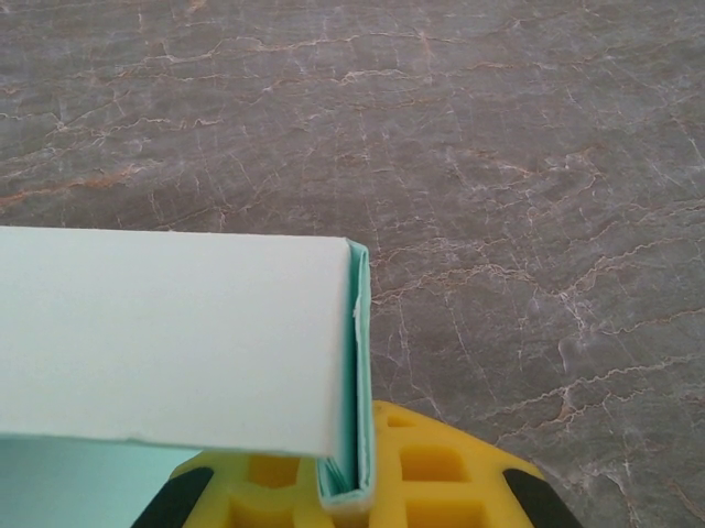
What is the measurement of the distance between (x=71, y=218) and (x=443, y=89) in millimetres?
222

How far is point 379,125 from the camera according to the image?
25.0 centimetres

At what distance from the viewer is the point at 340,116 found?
10.00 inches

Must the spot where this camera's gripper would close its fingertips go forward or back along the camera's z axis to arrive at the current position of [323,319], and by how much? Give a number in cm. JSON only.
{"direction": "back", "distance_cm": 2.9}

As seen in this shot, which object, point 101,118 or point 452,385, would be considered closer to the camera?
point 452,385

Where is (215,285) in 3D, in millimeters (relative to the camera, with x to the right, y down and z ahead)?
(-23, 4, 69)

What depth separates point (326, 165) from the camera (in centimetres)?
23.5

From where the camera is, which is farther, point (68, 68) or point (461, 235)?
point (68, 68)

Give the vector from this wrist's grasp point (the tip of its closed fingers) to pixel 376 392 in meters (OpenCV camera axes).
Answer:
(0.007, 0.019, 0.083)

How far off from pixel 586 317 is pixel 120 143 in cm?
26.1

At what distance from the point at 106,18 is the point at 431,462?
0.366 m

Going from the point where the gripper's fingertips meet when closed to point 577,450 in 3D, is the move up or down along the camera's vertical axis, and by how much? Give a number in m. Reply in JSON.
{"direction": "down", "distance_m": 0.038}

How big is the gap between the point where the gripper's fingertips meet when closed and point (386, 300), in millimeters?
105

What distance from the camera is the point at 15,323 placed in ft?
0.209

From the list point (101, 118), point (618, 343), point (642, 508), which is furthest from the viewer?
point (101, 118)

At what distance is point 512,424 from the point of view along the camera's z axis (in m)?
0.170

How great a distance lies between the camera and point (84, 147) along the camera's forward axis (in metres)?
0.244

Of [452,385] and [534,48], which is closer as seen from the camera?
[452,385]

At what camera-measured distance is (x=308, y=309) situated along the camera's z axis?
6.5 cm

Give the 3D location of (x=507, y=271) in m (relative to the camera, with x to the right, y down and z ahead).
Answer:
(0.071, 0.005, 0.203)

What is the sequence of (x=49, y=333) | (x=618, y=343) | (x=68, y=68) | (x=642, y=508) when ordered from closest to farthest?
(x=49, y=333), (x=642, y=508), (x=618, y=343), (x=68, y=68)

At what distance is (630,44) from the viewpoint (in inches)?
11.17

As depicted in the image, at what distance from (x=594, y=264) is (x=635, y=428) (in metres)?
0.074

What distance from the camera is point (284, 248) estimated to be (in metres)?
0.074

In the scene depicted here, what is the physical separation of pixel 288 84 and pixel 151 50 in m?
0.102

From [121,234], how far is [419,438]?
2.47 inches

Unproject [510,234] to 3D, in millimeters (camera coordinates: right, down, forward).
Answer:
(76, -13, 213)
